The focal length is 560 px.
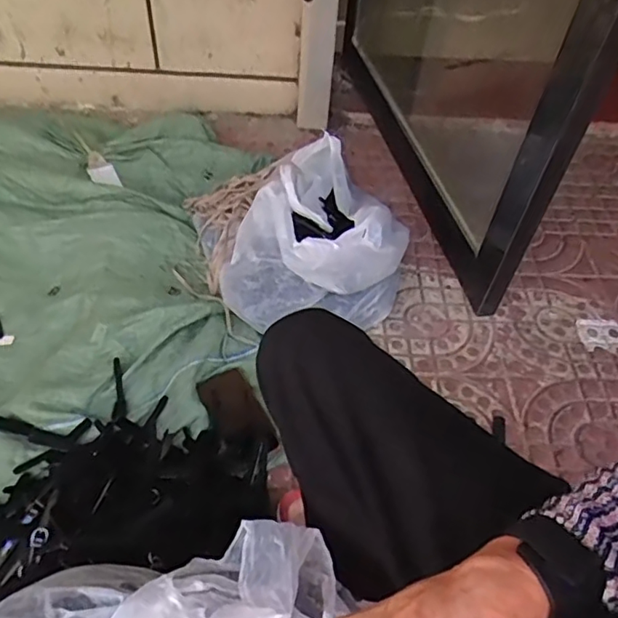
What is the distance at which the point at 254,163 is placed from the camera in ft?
4.150

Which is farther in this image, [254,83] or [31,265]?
[254,83]

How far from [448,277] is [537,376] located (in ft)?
0.875

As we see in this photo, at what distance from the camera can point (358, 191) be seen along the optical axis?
1196 millimetres

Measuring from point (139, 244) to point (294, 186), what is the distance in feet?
1.072

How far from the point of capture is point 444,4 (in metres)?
1.905

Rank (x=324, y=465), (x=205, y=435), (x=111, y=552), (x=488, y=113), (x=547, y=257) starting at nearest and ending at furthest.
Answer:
(x=324, y=465)
(x=111, y=552)
(x=205, y=435)
(x=547, y=257)
(x=488, y=113)

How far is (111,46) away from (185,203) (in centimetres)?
47.3

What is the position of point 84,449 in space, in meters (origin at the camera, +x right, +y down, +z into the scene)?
(-0.342, 0.214, 0.841)

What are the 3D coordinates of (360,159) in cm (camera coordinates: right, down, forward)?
(12.7, -37.0, 137.9)

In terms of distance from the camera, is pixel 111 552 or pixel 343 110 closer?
pixel 111 552

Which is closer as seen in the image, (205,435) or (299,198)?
(205,435)

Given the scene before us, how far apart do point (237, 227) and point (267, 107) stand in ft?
1.756

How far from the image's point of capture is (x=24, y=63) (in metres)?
1.335

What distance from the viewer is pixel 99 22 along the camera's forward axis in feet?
4.155

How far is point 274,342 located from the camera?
478 mm

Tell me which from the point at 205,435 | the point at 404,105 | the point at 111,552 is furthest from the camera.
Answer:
the point at 404,105

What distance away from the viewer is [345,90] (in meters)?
1.531

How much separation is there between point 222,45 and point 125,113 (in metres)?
0.323

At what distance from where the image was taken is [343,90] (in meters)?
1.537

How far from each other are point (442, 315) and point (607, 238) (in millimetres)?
538

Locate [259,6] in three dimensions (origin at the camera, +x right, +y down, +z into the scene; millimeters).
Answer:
(-108, -667, 1227)

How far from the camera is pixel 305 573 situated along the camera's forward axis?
529 mm
